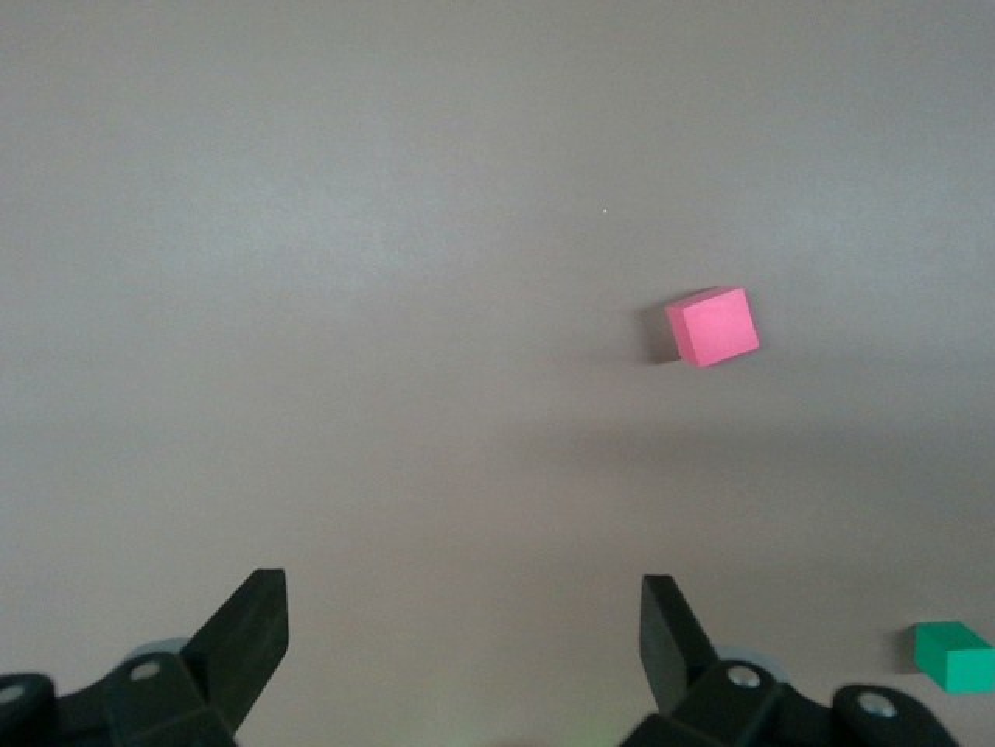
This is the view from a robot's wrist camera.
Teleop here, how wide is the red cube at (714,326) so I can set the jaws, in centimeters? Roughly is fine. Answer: roughly 7 cm
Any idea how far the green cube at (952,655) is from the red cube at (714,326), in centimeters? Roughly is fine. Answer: roughly 44 cm
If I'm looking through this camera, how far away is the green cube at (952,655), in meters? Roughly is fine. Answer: roughly 0.62 m
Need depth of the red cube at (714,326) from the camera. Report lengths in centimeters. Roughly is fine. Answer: roughly 56 cm
